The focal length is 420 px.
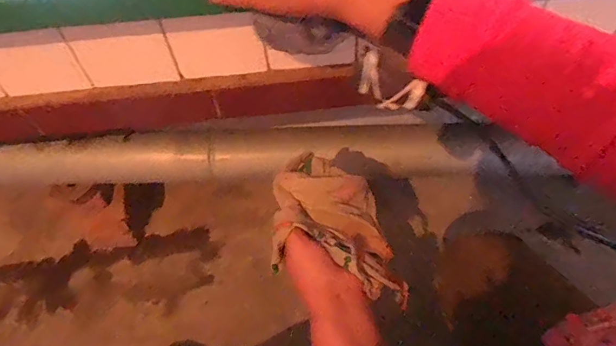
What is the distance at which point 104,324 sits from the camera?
94.6 centimetres

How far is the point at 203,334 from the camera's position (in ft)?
2.909

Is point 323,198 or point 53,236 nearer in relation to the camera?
point 323,198

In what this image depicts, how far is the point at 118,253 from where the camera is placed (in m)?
0.966

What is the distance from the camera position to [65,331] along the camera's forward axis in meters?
0.895

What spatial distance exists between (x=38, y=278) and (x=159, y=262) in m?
0.289

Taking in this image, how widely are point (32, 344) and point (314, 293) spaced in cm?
76.9

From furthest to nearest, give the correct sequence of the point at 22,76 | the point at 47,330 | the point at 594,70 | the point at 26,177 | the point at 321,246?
the point at 47,330 > the point at 26,177 > the point at 22,76 > the point at 321,246 > the point at 594,70

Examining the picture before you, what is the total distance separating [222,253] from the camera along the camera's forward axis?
3.187 feet

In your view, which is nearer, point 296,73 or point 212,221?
point 296,73

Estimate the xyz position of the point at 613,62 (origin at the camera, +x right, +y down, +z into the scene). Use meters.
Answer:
(0.192, -0.069, 0.265)

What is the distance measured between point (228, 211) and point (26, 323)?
0.473 metres

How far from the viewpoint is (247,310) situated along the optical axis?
37.09 inches

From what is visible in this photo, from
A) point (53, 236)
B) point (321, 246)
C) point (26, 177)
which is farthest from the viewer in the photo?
point (53, 236)

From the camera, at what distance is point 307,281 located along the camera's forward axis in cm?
40.5

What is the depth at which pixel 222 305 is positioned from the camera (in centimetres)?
92.4

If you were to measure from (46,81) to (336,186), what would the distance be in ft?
1.229

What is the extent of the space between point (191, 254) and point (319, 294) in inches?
25.20

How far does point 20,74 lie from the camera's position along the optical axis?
1.619ft

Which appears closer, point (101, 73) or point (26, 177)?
point (101, 73)

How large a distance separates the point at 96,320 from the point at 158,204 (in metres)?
0.285

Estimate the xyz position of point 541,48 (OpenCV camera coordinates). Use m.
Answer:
(0.157, -0.084, 0.283)

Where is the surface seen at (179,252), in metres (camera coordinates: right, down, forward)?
(-0.299, 0.186, 0.976)
